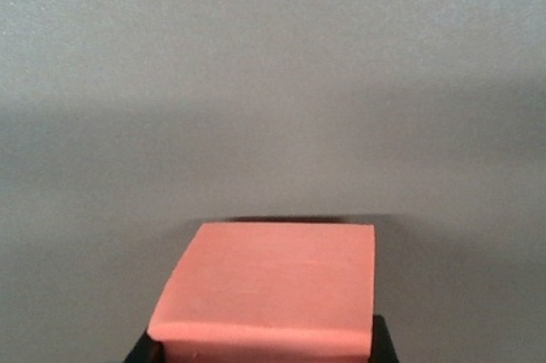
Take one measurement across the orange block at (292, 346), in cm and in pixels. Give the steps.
True span ≈ 5.4 cm
Edge pixels: (164, 346), (369, 346)
Span in the image = 369 - 164 = 205 px
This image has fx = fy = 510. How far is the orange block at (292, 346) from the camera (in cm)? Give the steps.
Distance = focal length × true span / span in the image = 510 × 5.4 / 205 = 13.4 cm
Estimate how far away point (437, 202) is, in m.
0.195
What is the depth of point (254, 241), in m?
0.173
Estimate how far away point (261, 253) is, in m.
0.166
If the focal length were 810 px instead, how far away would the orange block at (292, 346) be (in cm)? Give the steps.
Distance = focal length × true span / span in the image = 810 × 5.4 / 205 = 21.3 cm
